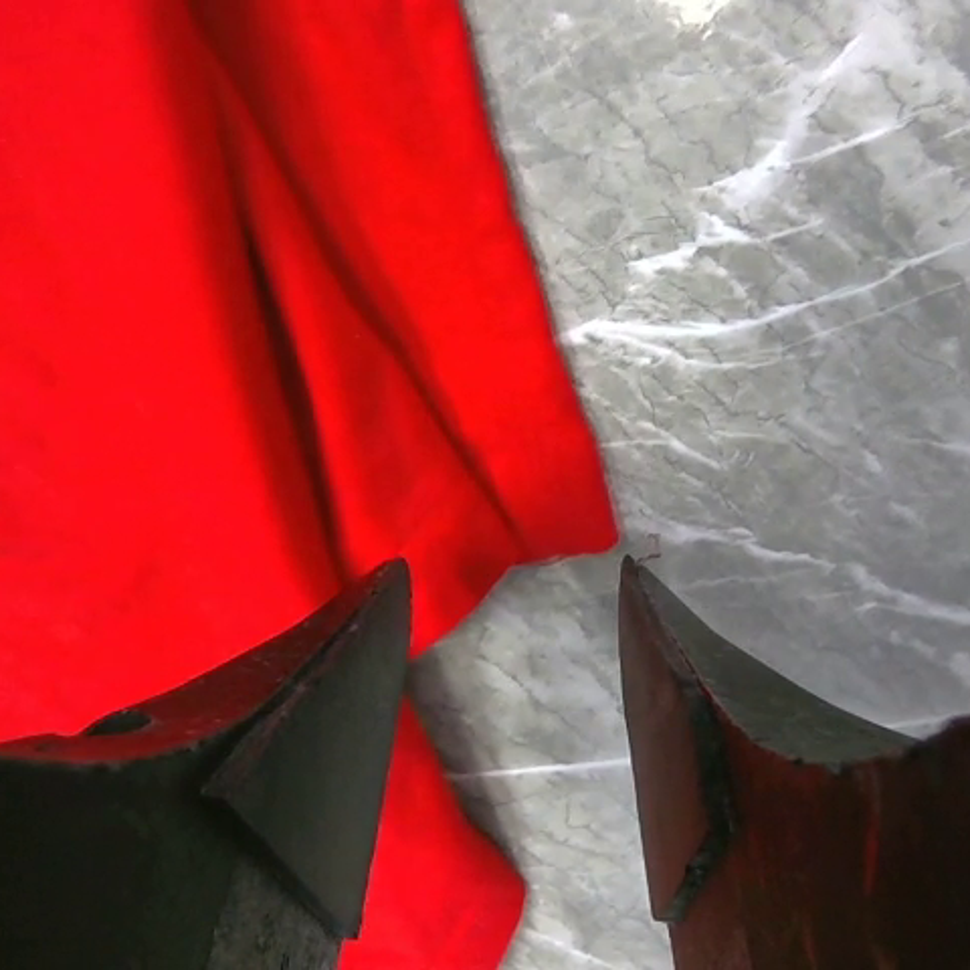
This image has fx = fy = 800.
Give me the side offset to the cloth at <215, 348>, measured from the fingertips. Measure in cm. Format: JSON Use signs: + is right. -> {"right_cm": -6.4}
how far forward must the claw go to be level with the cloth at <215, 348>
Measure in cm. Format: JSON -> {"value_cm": 4.8}
